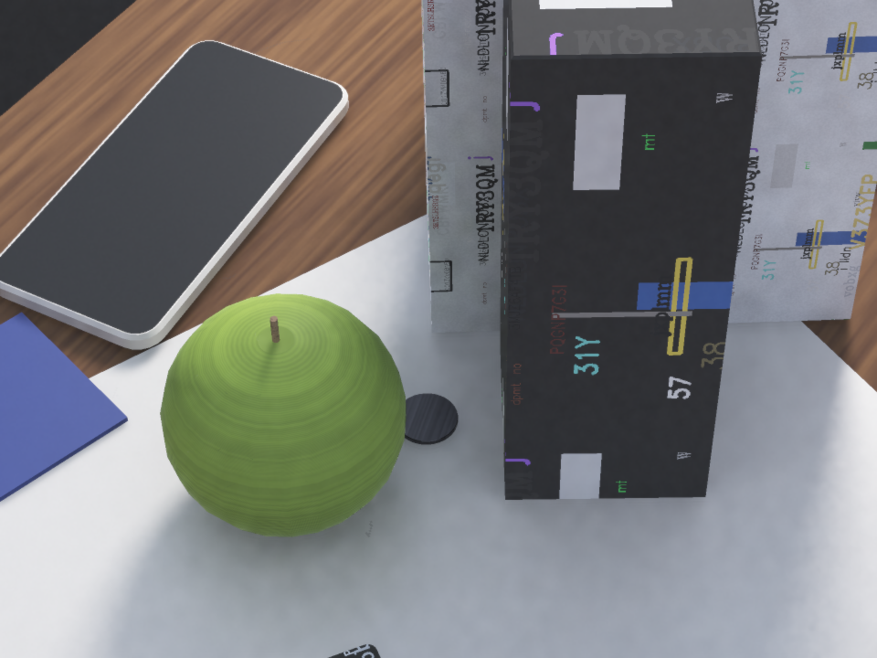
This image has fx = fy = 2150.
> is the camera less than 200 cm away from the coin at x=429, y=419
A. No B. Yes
B
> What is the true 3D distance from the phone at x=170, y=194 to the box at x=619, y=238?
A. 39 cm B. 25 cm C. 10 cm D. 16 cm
B
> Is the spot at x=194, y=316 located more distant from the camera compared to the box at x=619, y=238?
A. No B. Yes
B
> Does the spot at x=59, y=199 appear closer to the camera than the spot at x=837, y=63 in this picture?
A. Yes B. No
B
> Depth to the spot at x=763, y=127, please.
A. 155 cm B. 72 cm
B
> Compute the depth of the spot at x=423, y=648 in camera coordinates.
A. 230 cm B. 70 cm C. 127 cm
B
